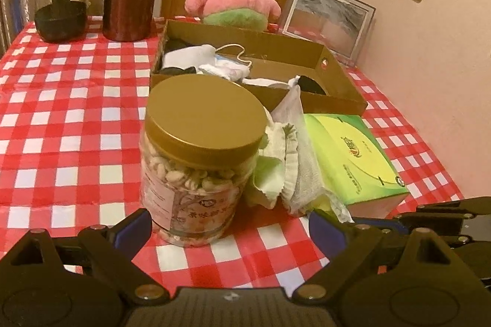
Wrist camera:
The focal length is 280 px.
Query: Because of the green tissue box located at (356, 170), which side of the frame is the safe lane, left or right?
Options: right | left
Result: left
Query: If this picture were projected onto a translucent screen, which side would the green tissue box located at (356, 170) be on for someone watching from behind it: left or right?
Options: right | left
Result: left
